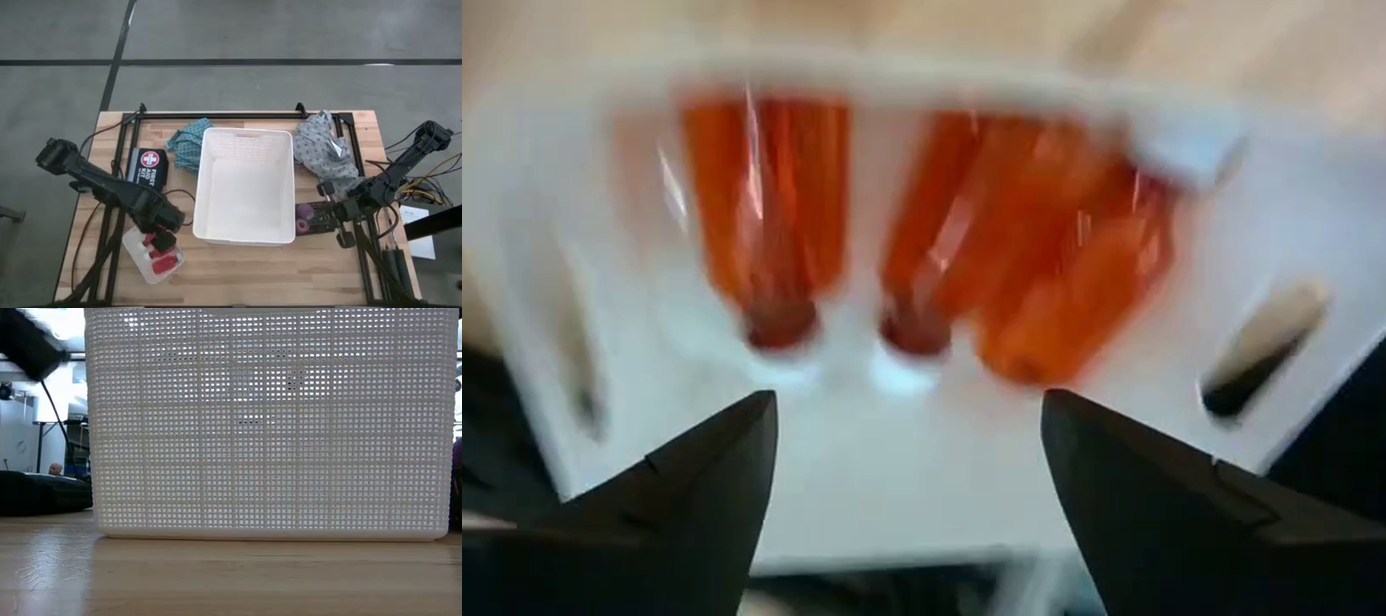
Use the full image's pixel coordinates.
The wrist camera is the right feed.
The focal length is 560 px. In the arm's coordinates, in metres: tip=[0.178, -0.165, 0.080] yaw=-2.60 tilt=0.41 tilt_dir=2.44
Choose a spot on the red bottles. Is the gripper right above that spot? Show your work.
Red bottles: pixel (909, 222)
Going straight down, the gripper lands at: (856, 183)
Error right in the image ≈ 0.016 m
Error up in the image ≈ -0.012 m
Image right, in the arm's axes = (cos(yaw), sin(yaw)) = (cos(-2.60), sin(-2.60)) = (-0.857, -0.516)
Image up, in the arm's axes = (-sin(yaw), cos(yaw)) = (0.516, -0.857)
Move = error right × image right + error up × image up = 0.016 × (-0.857, -0.516) + (-0.012) × (0.516, -0.857) = (-0.020, 0.002) m
New position = tip + move = (0.178, -0.165) + (-0.020, 0.002) = (0.158, -0.163) m
Distance to move = √((-0.020)² + 0.002²) = 0.02010 m
Lined up (within 0.02 m)? 0.02010 ≥ 0.02, so no
